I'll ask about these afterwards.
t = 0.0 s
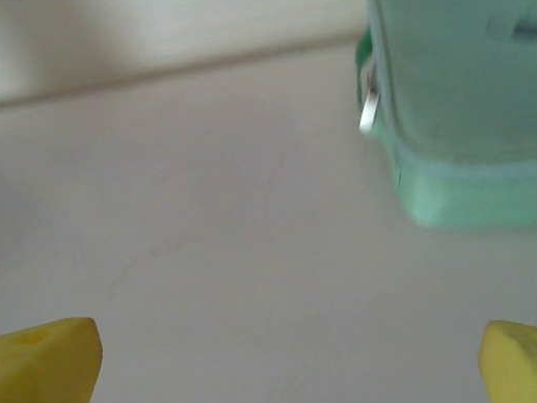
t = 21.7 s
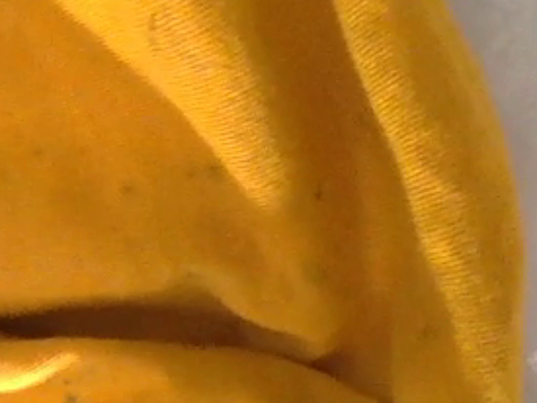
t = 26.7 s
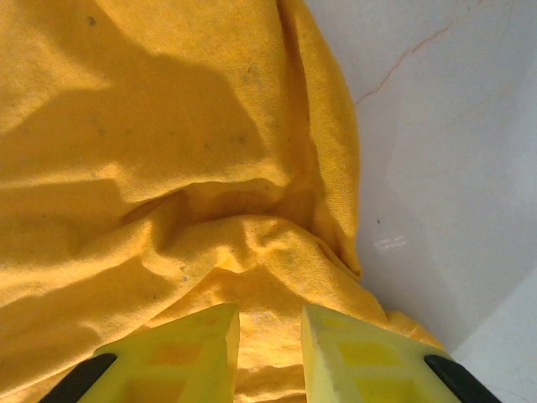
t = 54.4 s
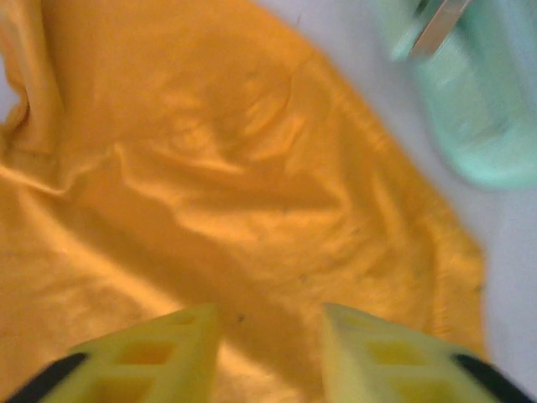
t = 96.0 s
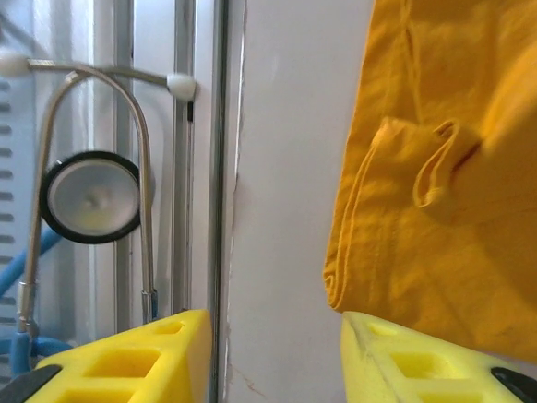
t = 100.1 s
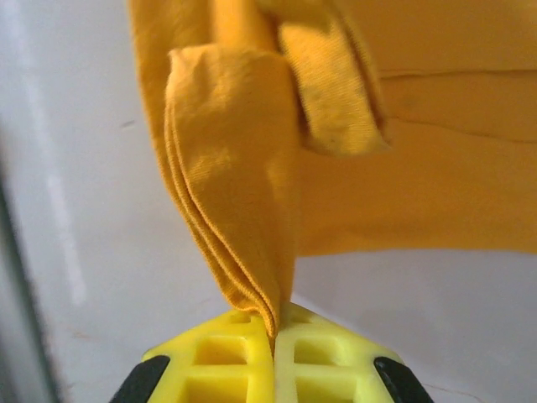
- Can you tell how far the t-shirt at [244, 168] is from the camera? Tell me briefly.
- That's 83 millimeters.
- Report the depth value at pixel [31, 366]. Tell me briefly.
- Pixel [31, 366] sits about 161 millimeters away.
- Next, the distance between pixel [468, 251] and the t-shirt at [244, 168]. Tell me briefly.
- They're about 196 millimeters apart.
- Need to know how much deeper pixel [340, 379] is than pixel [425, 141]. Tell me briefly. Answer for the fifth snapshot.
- About 30 millimeters.
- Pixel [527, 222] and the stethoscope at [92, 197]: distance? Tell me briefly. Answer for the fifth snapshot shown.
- Somewhere around 198 millimeters.
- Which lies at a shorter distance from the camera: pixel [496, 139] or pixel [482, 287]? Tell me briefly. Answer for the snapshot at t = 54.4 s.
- Going with pixel [496, 139].
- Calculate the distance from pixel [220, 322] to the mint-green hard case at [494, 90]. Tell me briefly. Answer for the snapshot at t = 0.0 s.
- roughly 261 millimeters
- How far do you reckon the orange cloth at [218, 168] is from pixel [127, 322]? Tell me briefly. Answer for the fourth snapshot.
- It comes to 108 millimeters.
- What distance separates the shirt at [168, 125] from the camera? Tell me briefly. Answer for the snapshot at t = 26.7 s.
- 149 millimeters from the camera.
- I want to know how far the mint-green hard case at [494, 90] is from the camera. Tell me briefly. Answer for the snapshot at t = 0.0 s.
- The mint-green hard case at [494, 90] sits about 267 millimeters away.
